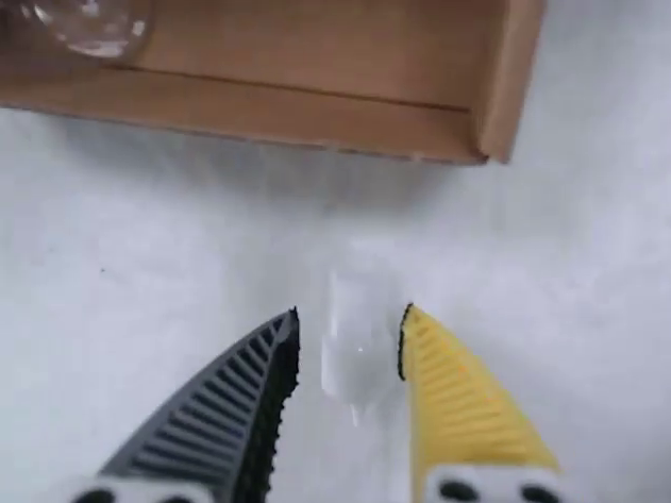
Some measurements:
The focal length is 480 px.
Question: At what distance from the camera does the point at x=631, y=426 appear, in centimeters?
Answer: 14.9 centimeters

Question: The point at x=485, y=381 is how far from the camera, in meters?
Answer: 0.102 meters

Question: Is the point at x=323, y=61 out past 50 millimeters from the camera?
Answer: Yes

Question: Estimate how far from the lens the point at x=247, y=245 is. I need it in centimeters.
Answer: 16.8 centimeters

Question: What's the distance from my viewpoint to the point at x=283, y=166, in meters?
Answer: 0.152 meters

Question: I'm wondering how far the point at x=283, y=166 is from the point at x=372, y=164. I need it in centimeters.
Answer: 2.9 centimeters

